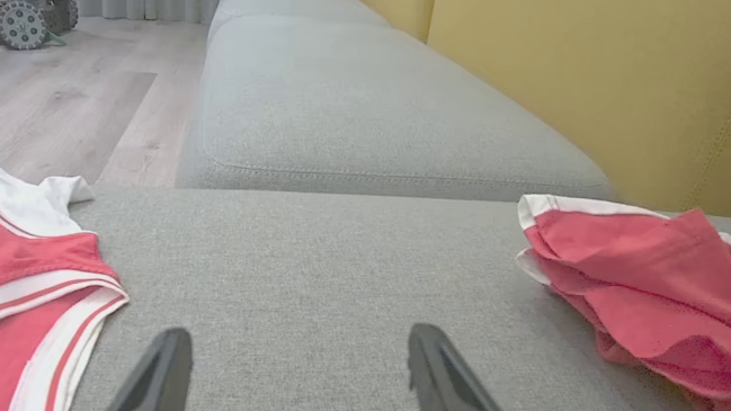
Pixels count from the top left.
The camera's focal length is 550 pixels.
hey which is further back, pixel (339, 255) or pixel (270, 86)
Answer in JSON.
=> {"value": "pixel (270, 86)"}
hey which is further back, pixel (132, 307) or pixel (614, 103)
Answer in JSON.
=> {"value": "pixel (614, 103)"}
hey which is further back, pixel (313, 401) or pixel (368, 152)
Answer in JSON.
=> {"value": "pixel (368, 152)"}
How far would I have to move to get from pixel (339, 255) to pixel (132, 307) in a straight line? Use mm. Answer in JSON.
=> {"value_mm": 142}
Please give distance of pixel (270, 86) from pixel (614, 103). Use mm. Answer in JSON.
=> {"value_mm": 492}
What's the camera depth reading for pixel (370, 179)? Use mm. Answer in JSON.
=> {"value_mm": 660}
